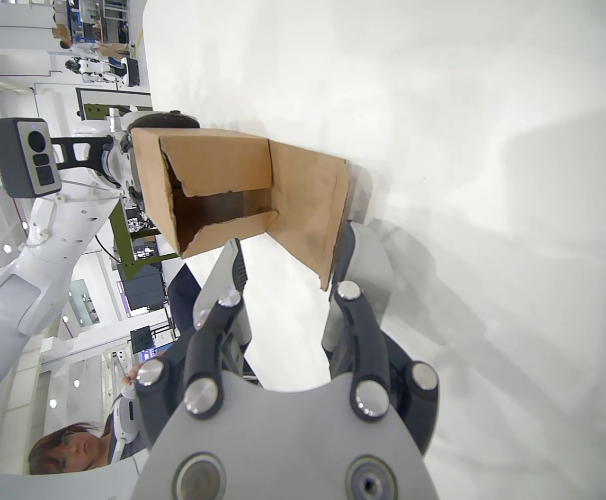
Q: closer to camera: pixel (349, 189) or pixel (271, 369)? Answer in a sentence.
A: Pixel (349, 189) is closer.
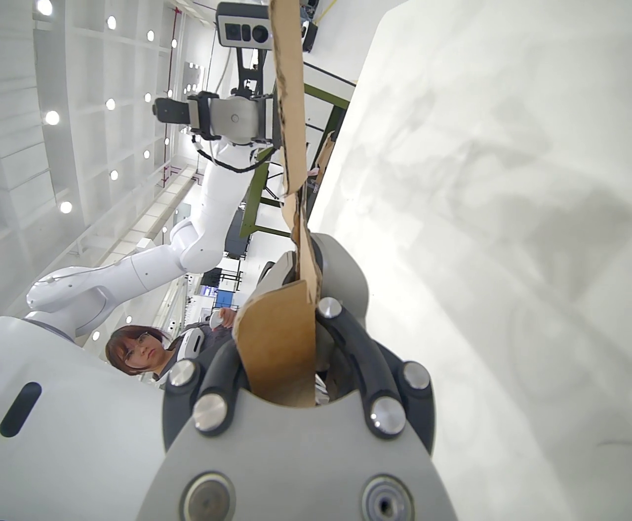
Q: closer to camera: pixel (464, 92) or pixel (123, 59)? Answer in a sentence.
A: Pixel (464, 92) is closer.
